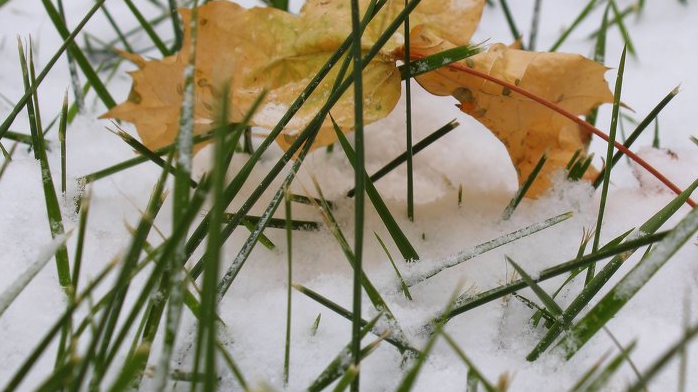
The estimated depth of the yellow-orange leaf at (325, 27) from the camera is 24.3cm.
